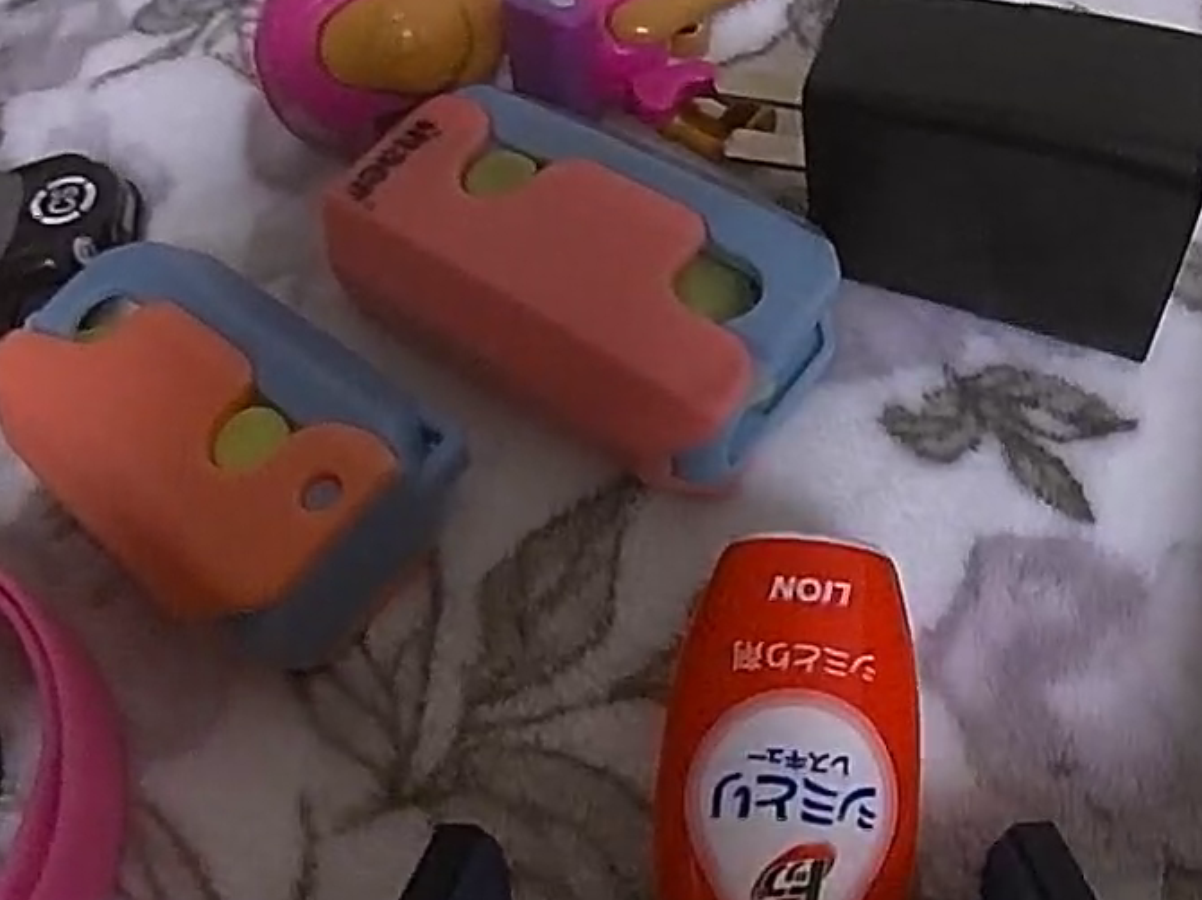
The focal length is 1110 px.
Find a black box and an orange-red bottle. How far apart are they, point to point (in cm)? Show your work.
Black box: pixel (998, 156), depth ≈ 12.5 cm
Orange-red bottle: pixel (788, 764), depth ≈ 10.9 cm
Difference in the image plane ≈ 7.4 cm
Depth difference = 12.5 - 10.9 = 1.6 cm
Distance = √(difference in the image plane² + depth difference²) = √(7.4² + 1.6²) = 7.6 cm
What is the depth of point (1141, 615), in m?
0.14
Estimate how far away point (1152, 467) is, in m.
0.14
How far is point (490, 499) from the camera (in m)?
0.14
